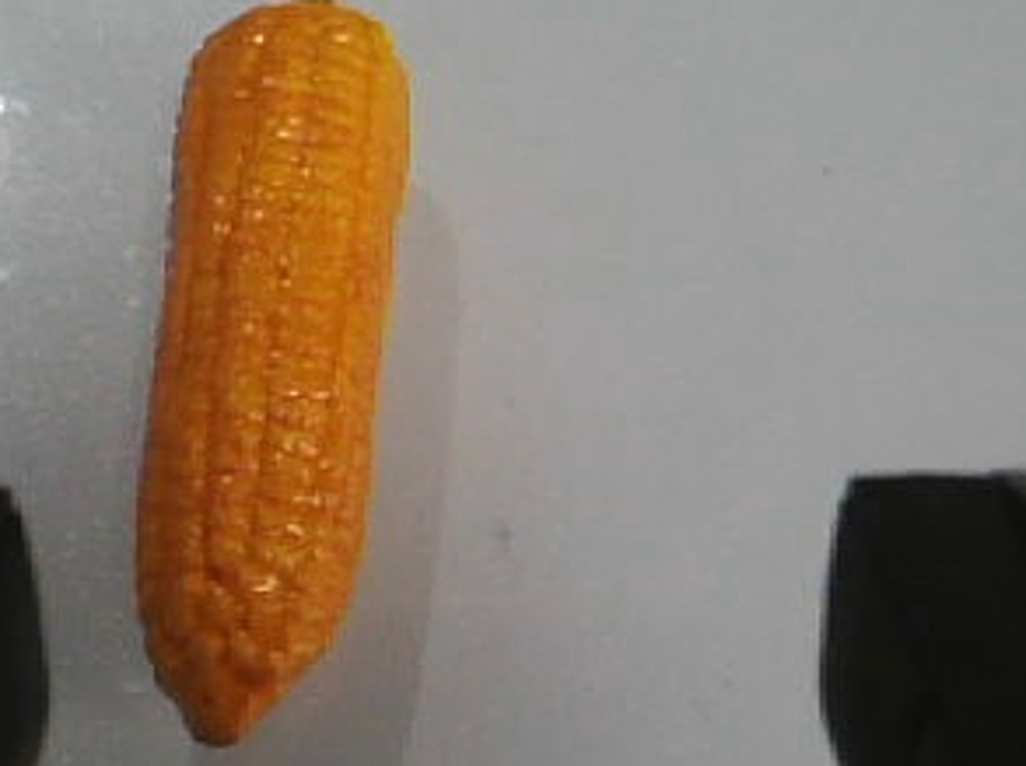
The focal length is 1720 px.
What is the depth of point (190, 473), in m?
0.288
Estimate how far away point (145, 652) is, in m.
0.308
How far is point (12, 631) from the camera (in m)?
0.106
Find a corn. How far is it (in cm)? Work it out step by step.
Pixel: (299, 92)
Opposite edges: (229, 738), (307, 0)
Size in the image = √((307 − 229)² + (738 − 0)²) = 742 px
Actual size ≈ 13.3 cm
Depth = focal length × actual size ÷ size in the image = 1720 × 13.3 ÷ 742 = 30.8 cm
